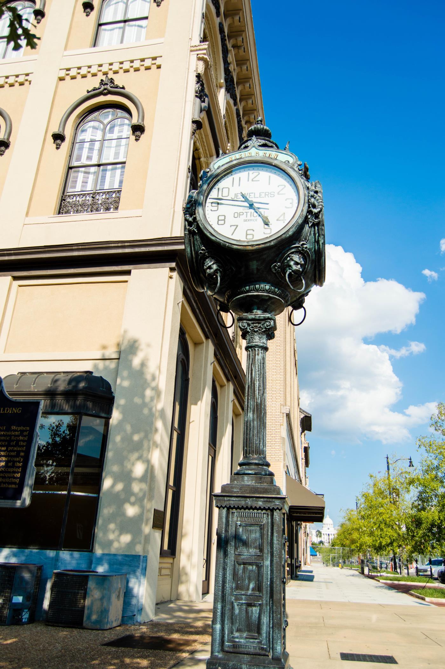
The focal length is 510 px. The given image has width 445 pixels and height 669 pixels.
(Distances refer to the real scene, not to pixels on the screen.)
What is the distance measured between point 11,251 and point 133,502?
19.6ft

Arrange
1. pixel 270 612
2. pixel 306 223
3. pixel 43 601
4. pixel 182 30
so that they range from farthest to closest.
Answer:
1. pixel 182 30
2. pixel 43 601
3. pixel 306 223
4. pixel 270 612

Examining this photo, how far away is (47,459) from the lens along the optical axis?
8.93 meters

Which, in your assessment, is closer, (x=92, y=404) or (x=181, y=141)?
(x=92, y=404)

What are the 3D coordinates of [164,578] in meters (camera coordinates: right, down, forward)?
(-1.14, 4.85, 10.04)

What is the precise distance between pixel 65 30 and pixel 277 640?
14797mm

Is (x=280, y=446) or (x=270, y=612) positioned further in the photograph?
(x=280, y=446)

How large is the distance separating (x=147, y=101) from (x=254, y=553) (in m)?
11.1

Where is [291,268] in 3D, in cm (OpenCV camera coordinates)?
(61, -59, 448)

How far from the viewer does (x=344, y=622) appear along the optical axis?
8719mm

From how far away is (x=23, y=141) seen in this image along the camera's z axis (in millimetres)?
12031

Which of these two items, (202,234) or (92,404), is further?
(92,404)

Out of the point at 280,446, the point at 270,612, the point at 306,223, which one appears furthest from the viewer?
the point at 280,446

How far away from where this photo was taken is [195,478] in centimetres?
1141

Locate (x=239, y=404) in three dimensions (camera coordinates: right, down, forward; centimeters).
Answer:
(65, 267, 1927)

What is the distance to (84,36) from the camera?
13367 millimetres

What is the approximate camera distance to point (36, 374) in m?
9.37

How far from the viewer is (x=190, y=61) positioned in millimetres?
12125

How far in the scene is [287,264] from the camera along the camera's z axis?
452cm

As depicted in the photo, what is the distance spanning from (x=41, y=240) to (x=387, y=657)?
31.3 ft

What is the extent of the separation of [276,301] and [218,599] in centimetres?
249

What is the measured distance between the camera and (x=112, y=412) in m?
8.91

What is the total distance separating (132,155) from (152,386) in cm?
569
